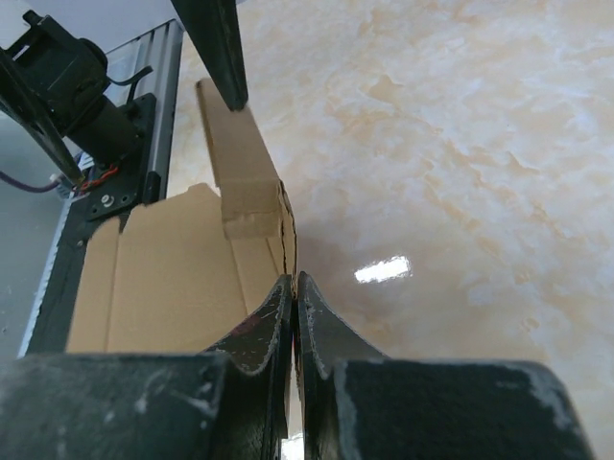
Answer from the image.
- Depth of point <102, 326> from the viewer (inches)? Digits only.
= 8.6
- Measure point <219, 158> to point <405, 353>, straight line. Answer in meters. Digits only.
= 0.160
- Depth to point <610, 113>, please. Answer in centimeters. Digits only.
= 25.9
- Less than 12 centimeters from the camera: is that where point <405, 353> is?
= No.
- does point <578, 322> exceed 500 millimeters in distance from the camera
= No.
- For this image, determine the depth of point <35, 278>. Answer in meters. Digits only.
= 0.394
